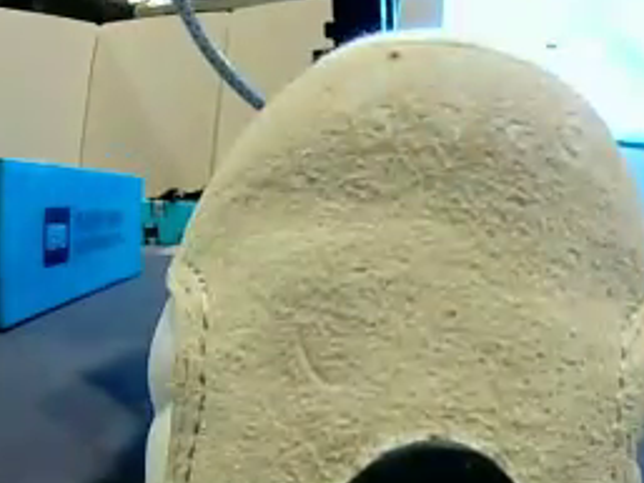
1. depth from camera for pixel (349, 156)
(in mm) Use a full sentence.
The distance between the lens and pixel (349, 156) is 65 mm.
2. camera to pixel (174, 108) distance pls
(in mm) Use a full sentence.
The picture puts pixel (174, 108) at a depth of 2603 mm.
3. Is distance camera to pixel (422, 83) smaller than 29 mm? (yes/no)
no
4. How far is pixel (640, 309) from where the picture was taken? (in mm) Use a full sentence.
As far as I can tell, pixel (640, 309) is 59 mm from the camera.
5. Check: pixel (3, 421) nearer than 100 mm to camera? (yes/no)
no
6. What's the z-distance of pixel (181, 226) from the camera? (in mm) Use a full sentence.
In this image, the depth of pixel (181, 226) is roughly 1880 mm.
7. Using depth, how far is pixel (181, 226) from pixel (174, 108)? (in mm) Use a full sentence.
The distance of pixel (181, 226) from pixel (174, 108) is about 993 mm.
